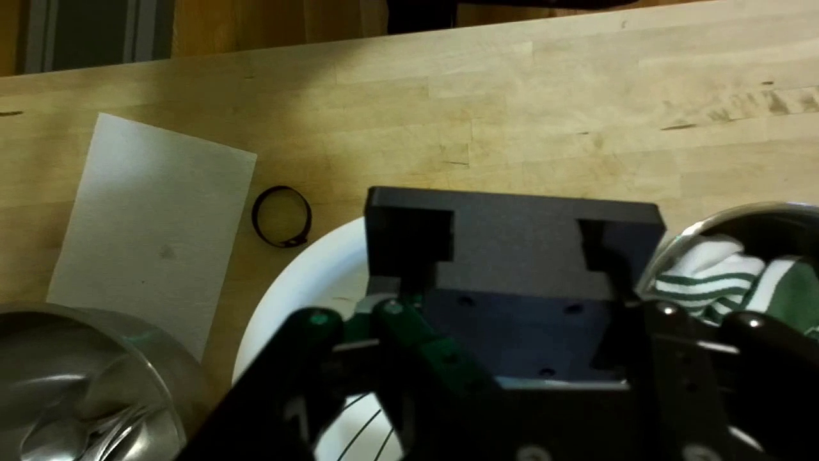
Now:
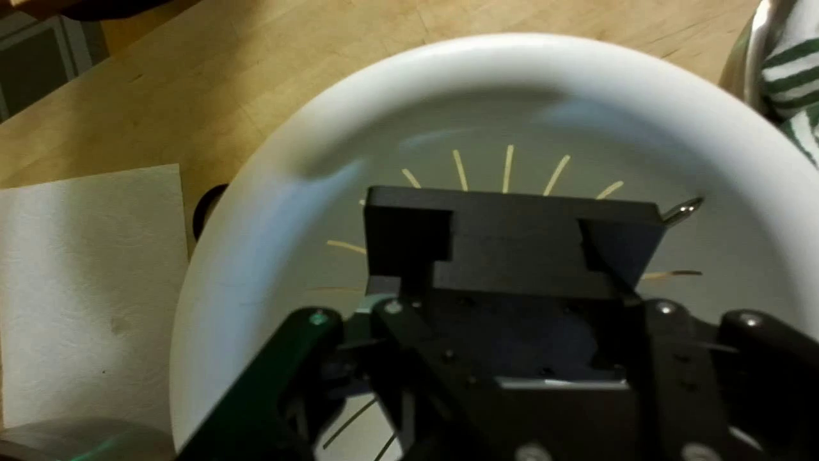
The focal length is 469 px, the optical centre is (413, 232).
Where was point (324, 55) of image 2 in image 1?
[394, 123]
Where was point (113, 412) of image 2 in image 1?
[139, 314]
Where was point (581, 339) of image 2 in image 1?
moved
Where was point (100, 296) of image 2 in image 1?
[160, 225]
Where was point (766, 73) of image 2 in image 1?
[657, 283]
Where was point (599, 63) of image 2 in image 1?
hidden
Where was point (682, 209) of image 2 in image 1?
hidden
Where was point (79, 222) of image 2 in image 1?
[164, 165]
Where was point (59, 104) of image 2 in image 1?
[180, 69]
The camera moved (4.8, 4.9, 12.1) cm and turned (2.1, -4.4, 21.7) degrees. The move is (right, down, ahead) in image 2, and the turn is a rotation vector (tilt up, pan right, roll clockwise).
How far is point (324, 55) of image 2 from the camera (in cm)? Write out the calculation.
In image 1: (394, 123)
Lens distortion: small
With the camera's turn undone = (394, 123) rotated by (-2.1, 4.4, -21.7) degrees = (394, 149)
Parallax in y = 149 - 55 = 94 px
Pixels from centre = 149 - 232 = -83 px
Depth = (focal length × move down - pixels from centre × move ahead) / parallax = (469 × 4.9 - (-83) × 12.1) / 94 = (2298.1 - (-1004.3)) / 94 = 3302.4 / 94 = 35.1 cm
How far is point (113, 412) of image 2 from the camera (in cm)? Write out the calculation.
In image 1: (139, 314)
Lens distortion: small
With the camera's turn undone = (139, 314) rotated by (-2.1, 4.4, -21.7) degrees = (233, 415)
Parallax in x = 233 - 113 = 120 px
Pixels from centre = 233 - 413 = -180 px
Depth = (focal length × move right - pixels from centre × move ahead) / parallax = (469 × 4.8 - (-180) × 12.1) / 120 = (2251.2 - (-2178)) / 120 = 4429.2 / 120 = 36.9 cm
